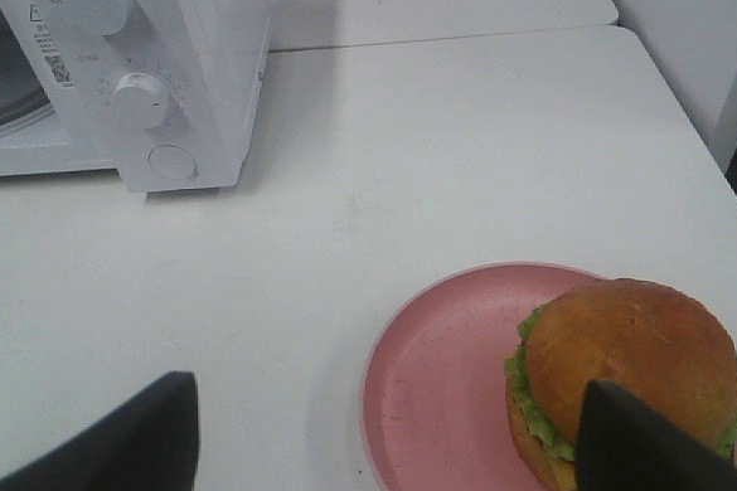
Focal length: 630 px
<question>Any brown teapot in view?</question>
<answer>No</answer>
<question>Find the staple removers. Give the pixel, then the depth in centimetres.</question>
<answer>Not found</answer>
<question>Would the hand remain short of the round pink plate at (437, 407) following a 50 cm forward move along its axis?</question>
<answer>No</answer>
